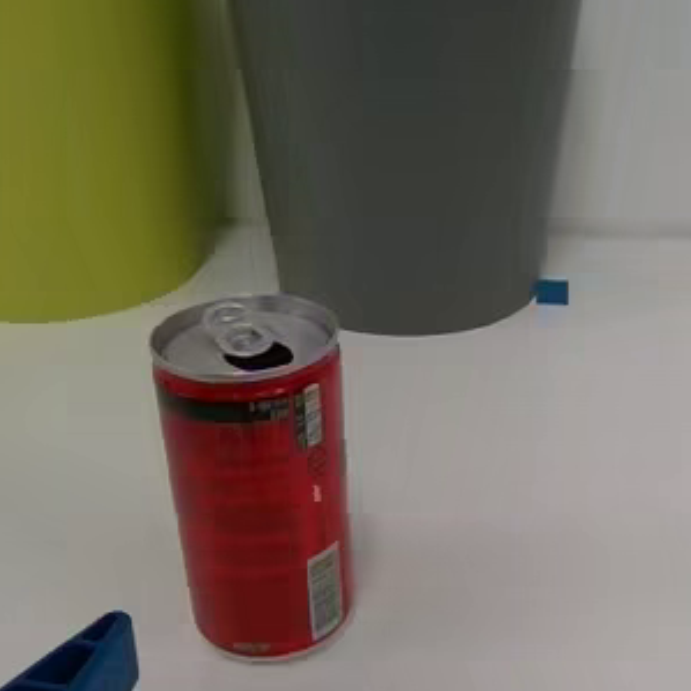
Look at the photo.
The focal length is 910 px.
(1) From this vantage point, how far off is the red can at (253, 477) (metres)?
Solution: Somewhere near 0.25 m.
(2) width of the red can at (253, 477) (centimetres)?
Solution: Looks like 5 cm.
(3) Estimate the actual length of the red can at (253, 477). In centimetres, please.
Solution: 11 cm end to end.
